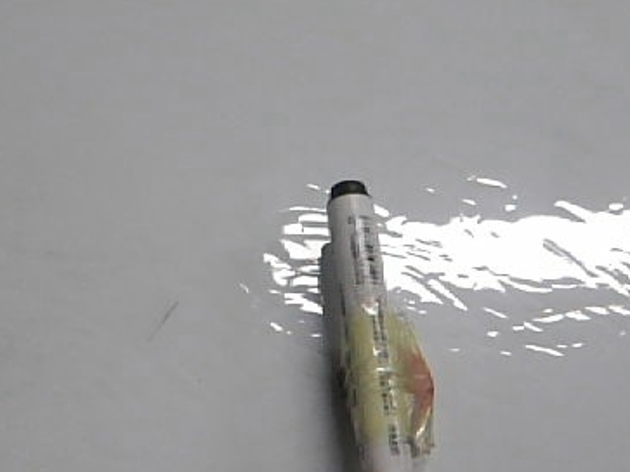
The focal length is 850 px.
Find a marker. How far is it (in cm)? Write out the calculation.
Location: (377, 349)
Opposite edges: (344, 388), (425, 368)
Size in pixels = √((425 − 344)² + (388 − 368)²) = 83 px
Actual size ≈ 2.7 cm
Distance = focal length × actual size ÷ size in pixels = 850 × 2.7 ÷ 83 = 27.7 cm
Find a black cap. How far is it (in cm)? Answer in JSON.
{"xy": [349, 186], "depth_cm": 29.1}
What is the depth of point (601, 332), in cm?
30.6
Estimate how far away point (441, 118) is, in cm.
33.6
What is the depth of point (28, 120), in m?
0.325
